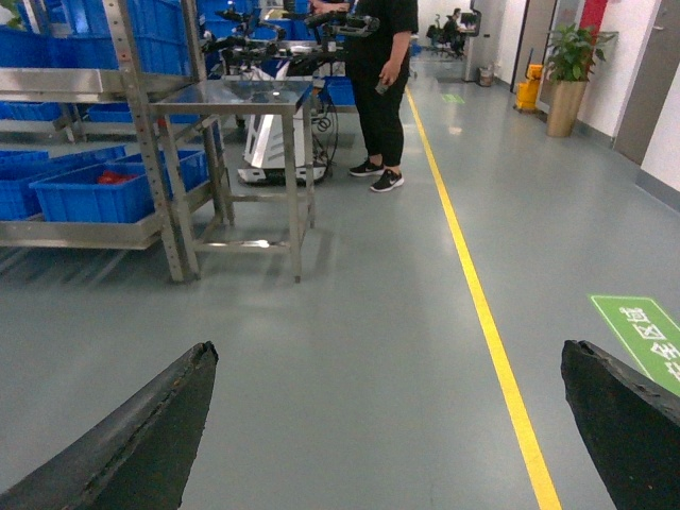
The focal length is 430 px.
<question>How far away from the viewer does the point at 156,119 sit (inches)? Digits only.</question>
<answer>62.4</answer>
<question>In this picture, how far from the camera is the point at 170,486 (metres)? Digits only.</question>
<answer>0.081</answer>
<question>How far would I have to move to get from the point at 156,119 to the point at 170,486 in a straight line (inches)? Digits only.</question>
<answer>68.8</answer>
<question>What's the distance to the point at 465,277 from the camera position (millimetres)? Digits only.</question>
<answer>1949</answer>
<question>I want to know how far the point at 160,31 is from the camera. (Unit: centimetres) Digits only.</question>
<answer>171.7</answer>
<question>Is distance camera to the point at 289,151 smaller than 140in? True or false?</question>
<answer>True.</answer>
